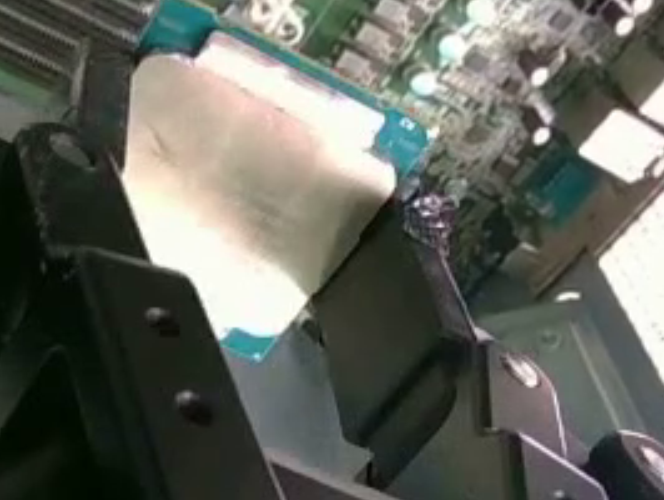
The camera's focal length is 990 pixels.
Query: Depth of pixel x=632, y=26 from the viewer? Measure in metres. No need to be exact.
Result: 0.32
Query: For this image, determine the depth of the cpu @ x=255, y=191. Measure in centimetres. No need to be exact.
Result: 15
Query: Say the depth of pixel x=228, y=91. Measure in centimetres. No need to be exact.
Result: 14
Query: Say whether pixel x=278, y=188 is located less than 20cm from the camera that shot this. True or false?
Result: true
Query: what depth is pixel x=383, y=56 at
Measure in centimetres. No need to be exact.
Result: 32
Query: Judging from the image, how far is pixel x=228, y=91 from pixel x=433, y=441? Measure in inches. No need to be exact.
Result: 2
